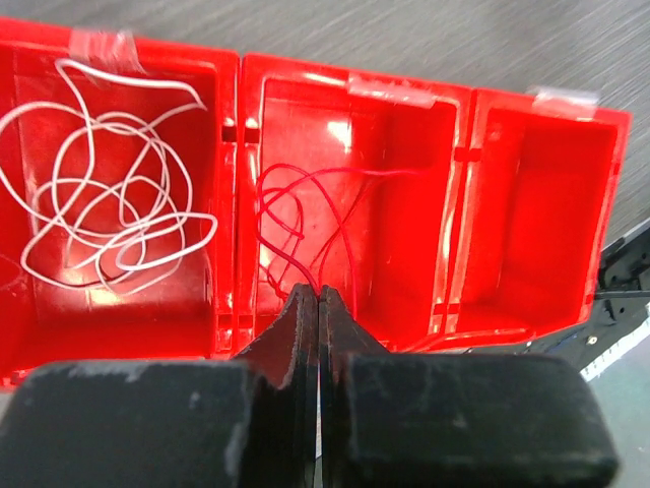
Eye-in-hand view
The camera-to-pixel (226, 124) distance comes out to 177 millimeters.
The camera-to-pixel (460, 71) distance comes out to 291 millimeters.
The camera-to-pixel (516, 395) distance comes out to 32 millimeters.
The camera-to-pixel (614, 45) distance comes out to 329 millimeters.
